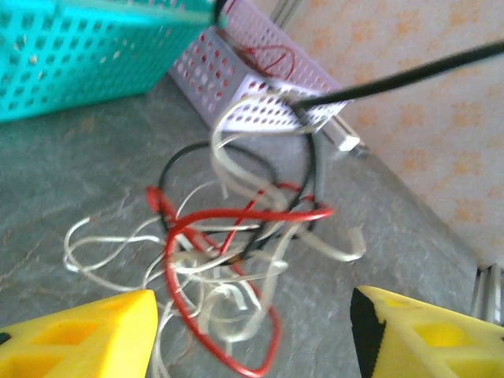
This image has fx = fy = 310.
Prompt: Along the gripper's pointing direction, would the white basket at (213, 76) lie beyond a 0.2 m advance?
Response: Yes.

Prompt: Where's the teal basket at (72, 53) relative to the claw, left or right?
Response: Left.

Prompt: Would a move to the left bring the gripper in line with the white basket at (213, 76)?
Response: Yes.

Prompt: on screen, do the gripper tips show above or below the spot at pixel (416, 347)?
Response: Above.

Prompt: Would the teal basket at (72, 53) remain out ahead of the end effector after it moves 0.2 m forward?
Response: No.

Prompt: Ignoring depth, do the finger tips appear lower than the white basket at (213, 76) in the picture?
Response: Yes.

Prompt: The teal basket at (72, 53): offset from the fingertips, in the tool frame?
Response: 0.109 m left, 0.066 m up, 0.132 m forward.

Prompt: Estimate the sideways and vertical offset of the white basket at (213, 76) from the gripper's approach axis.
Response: 0.043 m left, 0.037 m up.

